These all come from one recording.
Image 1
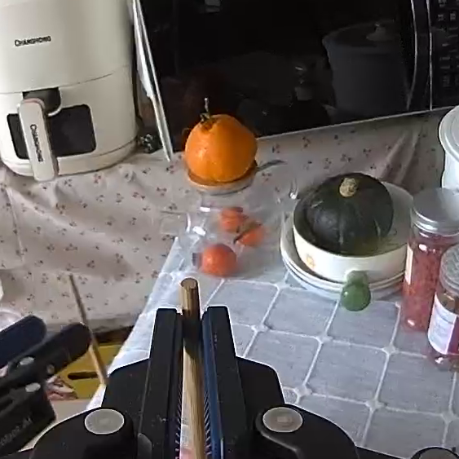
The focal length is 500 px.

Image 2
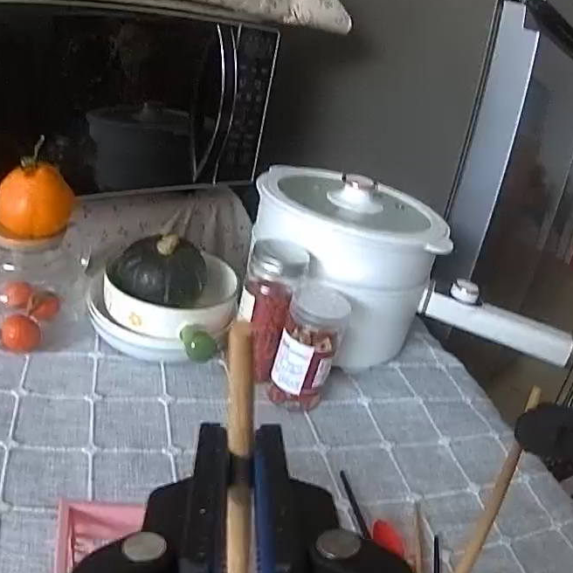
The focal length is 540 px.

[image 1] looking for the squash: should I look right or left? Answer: Right
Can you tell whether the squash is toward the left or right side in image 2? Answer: Left
